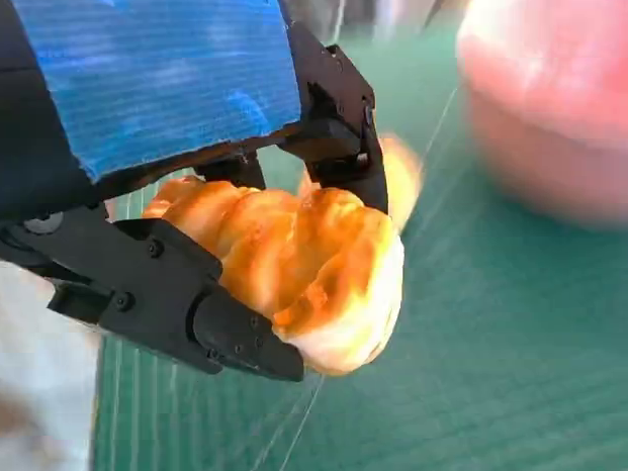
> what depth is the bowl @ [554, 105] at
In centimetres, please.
roughly 18.3 centimetres
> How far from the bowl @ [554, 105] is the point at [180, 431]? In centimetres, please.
roughly 23.3 centimetres
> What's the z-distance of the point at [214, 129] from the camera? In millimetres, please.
roughly 66 millimetres
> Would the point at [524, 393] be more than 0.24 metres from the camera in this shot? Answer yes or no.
no
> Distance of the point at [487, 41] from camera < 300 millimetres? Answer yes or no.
yes
